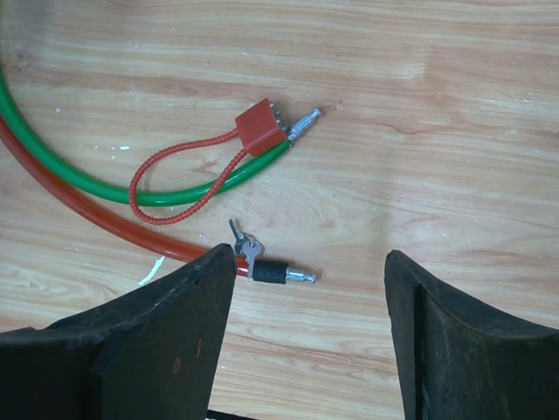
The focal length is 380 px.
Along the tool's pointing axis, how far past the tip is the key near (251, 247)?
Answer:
roughly 85 mm
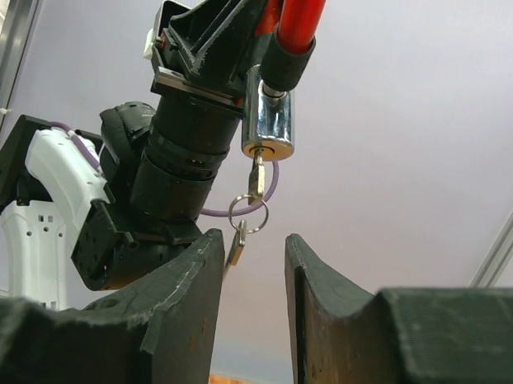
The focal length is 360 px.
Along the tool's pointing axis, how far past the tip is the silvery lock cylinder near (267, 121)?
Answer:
roughly 40 mm
